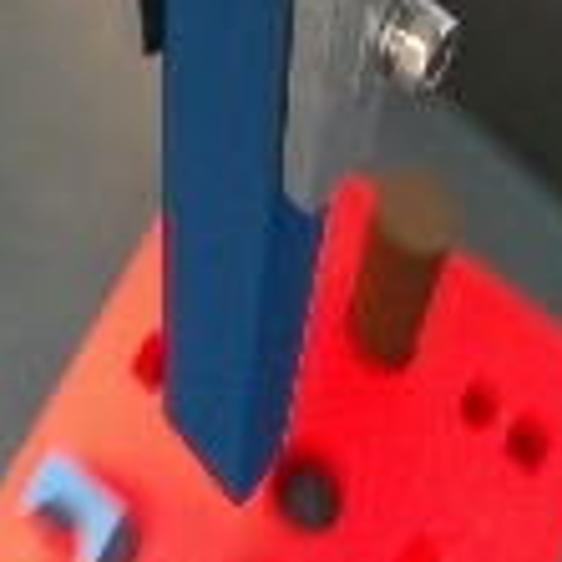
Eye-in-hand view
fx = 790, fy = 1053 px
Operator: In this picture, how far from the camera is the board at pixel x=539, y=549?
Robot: About 37.0cm.
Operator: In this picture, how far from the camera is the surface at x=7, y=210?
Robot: About 46.9cm.
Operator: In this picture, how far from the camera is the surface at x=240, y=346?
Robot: About 18.3cm.
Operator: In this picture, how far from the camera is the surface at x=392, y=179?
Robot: About 31.0cm.
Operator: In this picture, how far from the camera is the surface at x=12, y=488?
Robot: About 37.2cm.
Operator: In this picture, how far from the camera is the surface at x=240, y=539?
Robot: About 36.8cm.
